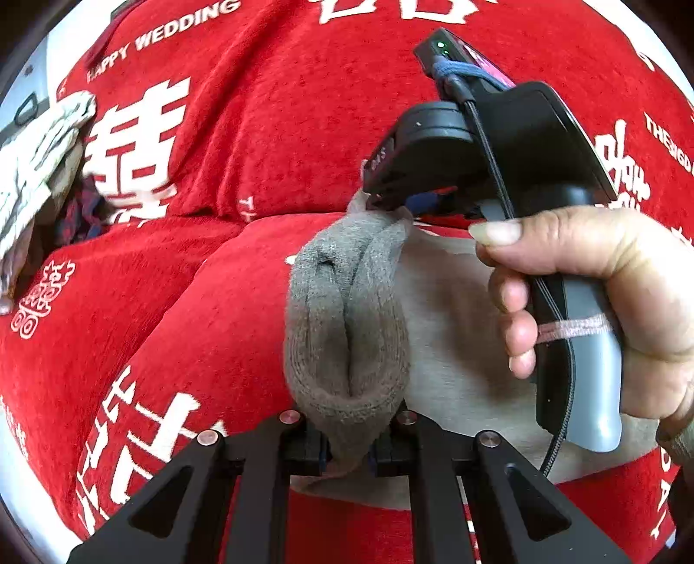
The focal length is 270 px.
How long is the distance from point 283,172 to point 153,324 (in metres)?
0.259

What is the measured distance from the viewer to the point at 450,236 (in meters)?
0.342

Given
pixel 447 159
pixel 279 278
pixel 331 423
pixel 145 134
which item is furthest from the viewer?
pixel 145 134

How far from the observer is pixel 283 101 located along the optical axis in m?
0.275

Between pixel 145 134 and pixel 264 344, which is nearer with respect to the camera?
pixel 264 344

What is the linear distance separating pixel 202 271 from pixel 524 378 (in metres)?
0.344

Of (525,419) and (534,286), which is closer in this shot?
(534,286)

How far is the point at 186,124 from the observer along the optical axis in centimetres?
29.3

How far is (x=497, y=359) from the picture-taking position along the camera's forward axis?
0.170 metres

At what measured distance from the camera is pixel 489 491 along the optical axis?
0.048 m

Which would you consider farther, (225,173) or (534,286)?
(225,173)

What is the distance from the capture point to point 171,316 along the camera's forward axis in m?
0.243

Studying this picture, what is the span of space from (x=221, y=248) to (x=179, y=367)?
194mm

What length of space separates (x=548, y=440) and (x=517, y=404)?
35 millimetres

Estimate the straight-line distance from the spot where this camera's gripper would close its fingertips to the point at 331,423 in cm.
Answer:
5.8

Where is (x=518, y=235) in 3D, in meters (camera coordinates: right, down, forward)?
(0.057, -0.021, 0.077)

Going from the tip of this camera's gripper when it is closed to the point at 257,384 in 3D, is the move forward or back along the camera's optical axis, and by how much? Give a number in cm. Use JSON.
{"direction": "forward", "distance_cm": 4.6}

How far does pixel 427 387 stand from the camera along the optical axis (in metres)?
0.167

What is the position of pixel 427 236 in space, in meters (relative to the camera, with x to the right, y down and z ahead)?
(0.098, -0.076, 0.327)

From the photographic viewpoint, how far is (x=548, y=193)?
74 millimetres

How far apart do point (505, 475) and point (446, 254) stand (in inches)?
10.19

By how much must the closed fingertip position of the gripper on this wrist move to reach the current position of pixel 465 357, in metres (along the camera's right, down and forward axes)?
(0.084, 0.009, 0.047)

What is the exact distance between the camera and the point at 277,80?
0.871 ft

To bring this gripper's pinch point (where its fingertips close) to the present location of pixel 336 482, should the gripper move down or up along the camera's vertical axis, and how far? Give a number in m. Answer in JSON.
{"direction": "down", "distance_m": 0.073}

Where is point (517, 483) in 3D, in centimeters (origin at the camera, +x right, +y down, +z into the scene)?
(4.5, 5.1, 4.8)

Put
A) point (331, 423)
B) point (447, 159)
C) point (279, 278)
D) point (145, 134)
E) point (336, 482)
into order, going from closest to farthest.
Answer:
point (331, 423) < point (447, 159) < point (336, 482) < point (279, 278) < point (145, 134)

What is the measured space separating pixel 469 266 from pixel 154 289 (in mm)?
379
